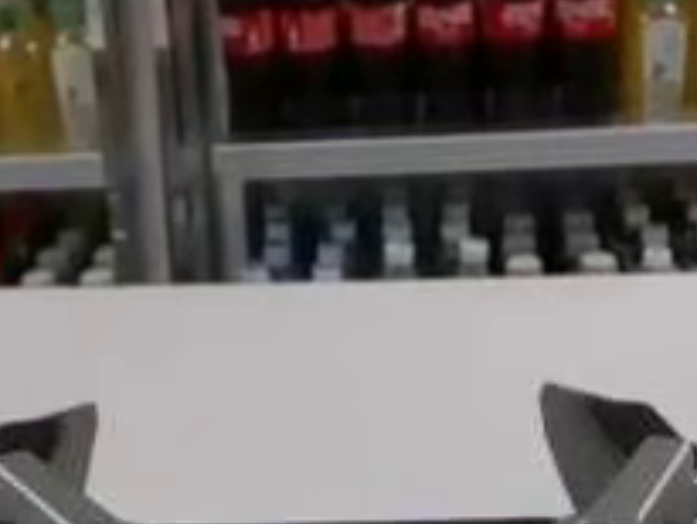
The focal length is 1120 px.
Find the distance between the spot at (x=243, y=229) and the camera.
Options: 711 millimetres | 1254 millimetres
1254 millimetres
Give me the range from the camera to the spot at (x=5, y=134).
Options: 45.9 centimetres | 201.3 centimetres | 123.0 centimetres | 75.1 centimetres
123.0 centimetres
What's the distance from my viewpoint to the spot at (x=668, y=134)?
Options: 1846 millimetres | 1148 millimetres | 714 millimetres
1148 millimetres
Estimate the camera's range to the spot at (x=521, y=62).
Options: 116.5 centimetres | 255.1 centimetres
116.5 centimetres
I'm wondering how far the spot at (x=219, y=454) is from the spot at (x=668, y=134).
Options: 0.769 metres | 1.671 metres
0.769 metres
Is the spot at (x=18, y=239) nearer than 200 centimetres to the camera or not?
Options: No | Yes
Yes
